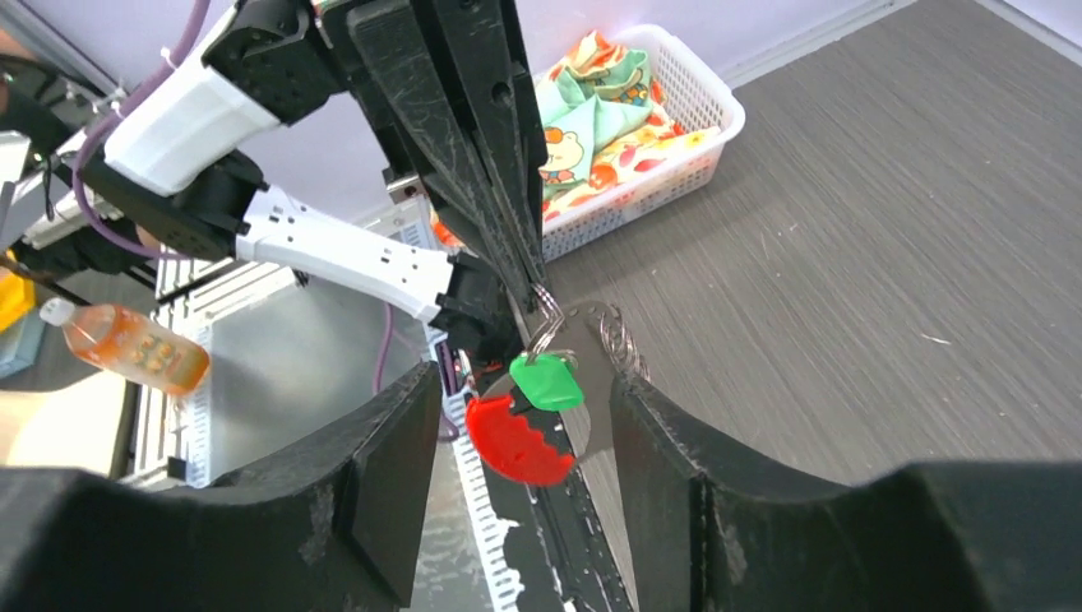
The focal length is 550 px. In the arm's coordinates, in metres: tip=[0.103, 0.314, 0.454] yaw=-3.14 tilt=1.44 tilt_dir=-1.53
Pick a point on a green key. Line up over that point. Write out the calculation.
Green key: at (546, 381)
Spot straight below the gripper: (669, 574)
Offset right in the picture ≈ -0.009 m
Offset up in the picture ≈ 0.025 m
Picture right, in the arm's axes = (cos(yaw), sin(yaw)) = (cos(-3.14), sin(-3.14)) = (-1.000, -0.002)
Picture up, in the arm's axes = (-sin(yaw), cos(yaw)) = (0.002, -1.000)
Move = offset right × picture right + offset up × picture up = -0.009 × (-1.000, -0.002) + 0.025 × (0.002, -1.000) = (0.009, -0.025) m
New position = tip + move = (0.103, 0.314) + (0.009, -0.025) = (0.112, 0.289) m
Distance to move = √(0.009² + (-0.025)²) = 0.027 m
Lined up before the move (within 0.02 m)? 0.027 ≥ 0.02, so no
